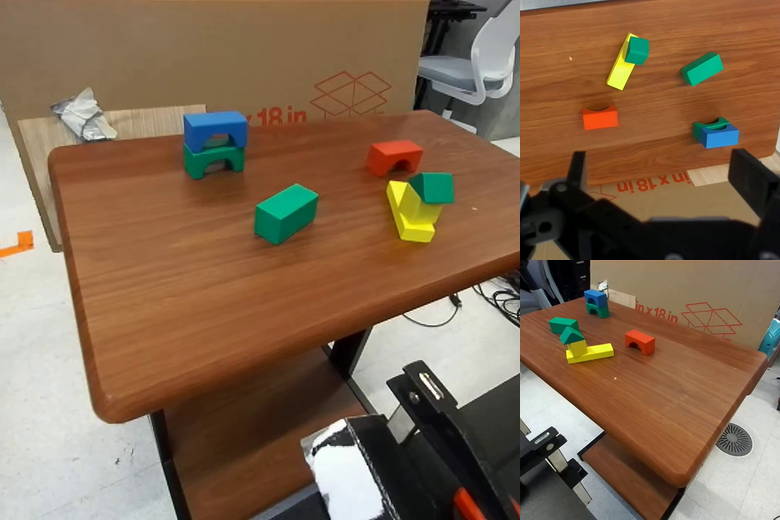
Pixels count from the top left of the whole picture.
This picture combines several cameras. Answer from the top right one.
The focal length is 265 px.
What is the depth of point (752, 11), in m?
0.44
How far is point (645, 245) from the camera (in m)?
0.07
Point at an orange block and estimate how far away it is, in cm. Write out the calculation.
Pixel: (600, 119)
Opposite edges: (583, 120), (617, 115)
Size in pixels = √((617 − 583)² + (120 − 115)²) = 34 px
Actual size ≈ 6.1 cm
Distance from the camera = focal length × actual size ÷ size in pixels = 265 × 6.1 ÷ 34 = 47.5 cm
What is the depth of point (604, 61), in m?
0.45
